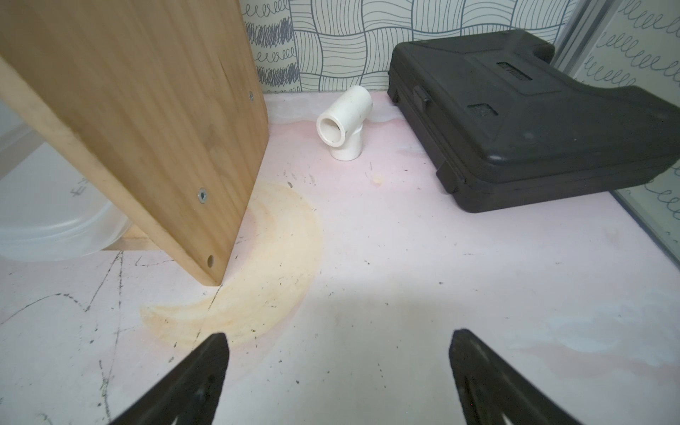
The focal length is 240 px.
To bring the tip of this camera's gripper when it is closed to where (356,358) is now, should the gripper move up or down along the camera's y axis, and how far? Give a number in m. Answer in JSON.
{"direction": "down", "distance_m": 0.038}

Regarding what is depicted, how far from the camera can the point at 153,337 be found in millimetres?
163

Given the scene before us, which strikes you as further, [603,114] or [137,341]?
[603,114]

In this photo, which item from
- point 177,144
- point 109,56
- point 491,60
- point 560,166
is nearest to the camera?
point 109,56

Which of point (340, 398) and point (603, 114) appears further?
point (603, 114)

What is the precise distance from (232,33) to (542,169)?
0.271m

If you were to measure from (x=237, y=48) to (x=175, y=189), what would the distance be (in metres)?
0.146

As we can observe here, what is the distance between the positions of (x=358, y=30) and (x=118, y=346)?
0.417 metres

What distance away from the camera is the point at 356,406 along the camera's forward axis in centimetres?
13.6

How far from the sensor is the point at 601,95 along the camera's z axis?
0.210 meters

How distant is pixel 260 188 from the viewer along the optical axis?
0.812 ft

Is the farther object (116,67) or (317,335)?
(317,335)

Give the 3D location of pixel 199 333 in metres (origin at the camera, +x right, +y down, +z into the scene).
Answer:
(-0.094, 0.080, 0.163)

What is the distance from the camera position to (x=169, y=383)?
71 mm

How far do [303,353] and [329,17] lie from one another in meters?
0.385

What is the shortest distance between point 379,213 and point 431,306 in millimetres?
86

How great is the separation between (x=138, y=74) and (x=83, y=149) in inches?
1.56

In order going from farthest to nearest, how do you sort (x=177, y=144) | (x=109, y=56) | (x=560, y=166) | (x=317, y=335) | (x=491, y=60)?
(x=491, y=60)
(x=560, y=166)
(x=317, y=335)
(x=177, y=144)
(x=109, y=56)

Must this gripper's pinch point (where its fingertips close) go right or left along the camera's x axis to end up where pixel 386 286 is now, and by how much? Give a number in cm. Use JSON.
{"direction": "right", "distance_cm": 3.7}

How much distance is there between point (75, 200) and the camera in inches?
4.99

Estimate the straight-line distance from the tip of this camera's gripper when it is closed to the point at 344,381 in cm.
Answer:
6.7

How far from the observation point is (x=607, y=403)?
0.134 metres

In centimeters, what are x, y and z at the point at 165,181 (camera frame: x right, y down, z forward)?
(-9.1, -1.3, 12.7)

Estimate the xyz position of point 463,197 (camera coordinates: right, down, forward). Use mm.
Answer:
(110, -9, 207)

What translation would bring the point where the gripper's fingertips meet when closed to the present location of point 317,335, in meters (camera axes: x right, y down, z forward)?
(-0.013, 0.029, 0.065)

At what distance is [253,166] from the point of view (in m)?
0.248

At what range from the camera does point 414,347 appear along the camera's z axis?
0.154m
